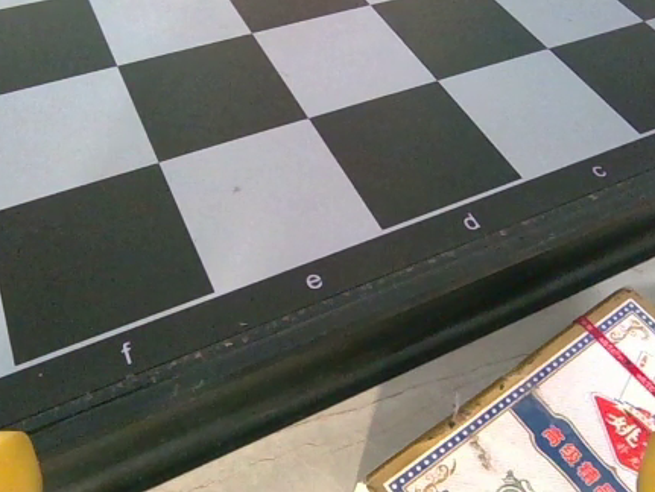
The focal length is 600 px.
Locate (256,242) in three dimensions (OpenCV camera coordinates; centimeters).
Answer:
(-1.6, -0.1, 13.1)

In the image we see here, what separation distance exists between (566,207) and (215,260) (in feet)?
0.272

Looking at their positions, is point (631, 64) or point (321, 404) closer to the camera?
point (321, 404)

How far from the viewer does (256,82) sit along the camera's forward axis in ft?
0.532

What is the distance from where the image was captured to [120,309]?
0.120 meters

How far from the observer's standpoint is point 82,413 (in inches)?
4.29

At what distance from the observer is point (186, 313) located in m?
0.120

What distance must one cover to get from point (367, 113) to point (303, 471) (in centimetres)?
9.1

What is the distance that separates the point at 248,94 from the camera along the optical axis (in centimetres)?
15.9

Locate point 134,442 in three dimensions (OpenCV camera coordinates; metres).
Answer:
(-0.040, 0.041, 0.124)

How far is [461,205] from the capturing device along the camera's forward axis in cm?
14.0

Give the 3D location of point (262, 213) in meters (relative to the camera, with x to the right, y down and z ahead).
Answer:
(-0.015, -0.007, 0.135)

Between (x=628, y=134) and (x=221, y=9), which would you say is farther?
(x=221, y=9)

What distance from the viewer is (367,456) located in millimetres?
144

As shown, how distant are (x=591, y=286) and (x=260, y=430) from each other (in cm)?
10.4

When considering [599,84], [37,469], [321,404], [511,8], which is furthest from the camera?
[511,8]

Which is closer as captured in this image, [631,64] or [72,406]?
[72,406]

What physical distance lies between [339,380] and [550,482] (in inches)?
2.02

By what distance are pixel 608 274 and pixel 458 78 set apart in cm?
7.3

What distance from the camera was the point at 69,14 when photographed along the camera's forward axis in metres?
0.177

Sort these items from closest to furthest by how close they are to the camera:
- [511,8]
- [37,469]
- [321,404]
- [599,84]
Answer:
[37,469] < [321,404] < [599,84] < [511,8]

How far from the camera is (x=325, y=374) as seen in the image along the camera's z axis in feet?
0.457

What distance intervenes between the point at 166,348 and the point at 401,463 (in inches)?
2.15
